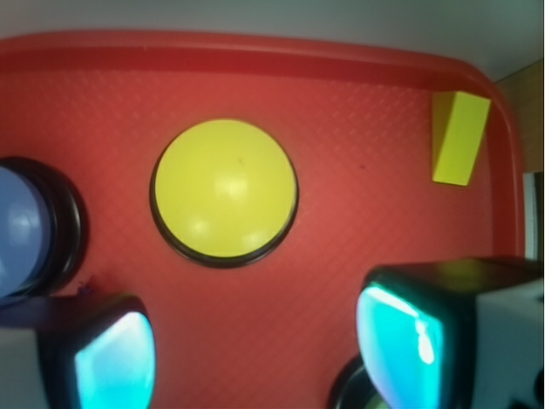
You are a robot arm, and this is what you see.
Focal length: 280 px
Depth estimate for the surface at column 220, row 64, please. (Unit: cm) Leave out the unit.
17.2
I need to know which is nearer the camera, the surface at column 132, row 205 or the surface at column 489, row 204.
surface at column 132, row 205
Tell me the distance from the camera to the surface at column 482, row 113. (Unit: cm) Leave out the unit.
17.2
Estimate the camera's range to the surface at column 196, row 93. (Unit: cm) Leave out the unit.
17.4
The surface at column 21, row 59 is how far from the camera? (Unit: cm) Leave out the unit.
15.7
Depth of the surface at column 429, row 148 from the viewer? (Unit: cm) Leave out the unit.
19.0
